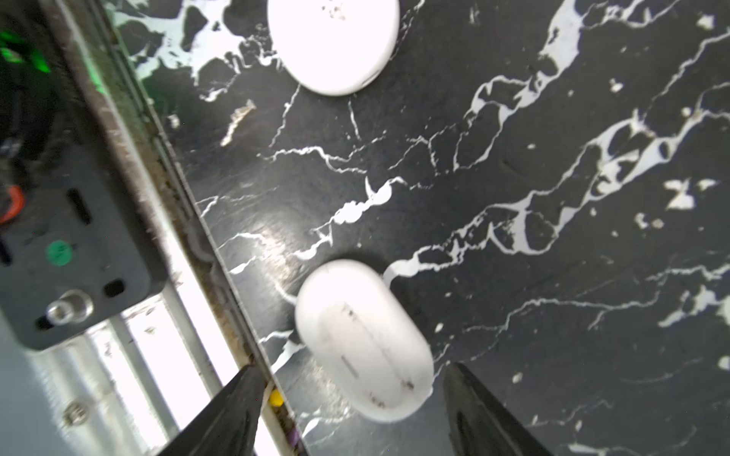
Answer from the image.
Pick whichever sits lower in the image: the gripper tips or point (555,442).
point (555,442)

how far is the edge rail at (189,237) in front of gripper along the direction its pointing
4.2 cm

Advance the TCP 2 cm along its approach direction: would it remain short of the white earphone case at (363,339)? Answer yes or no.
no

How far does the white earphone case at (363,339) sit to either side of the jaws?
0.3 cm to the right

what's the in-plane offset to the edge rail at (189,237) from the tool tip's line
7.7 cm to the left and 3.2 cm up

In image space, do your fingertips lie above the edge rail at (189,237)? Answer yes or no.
no

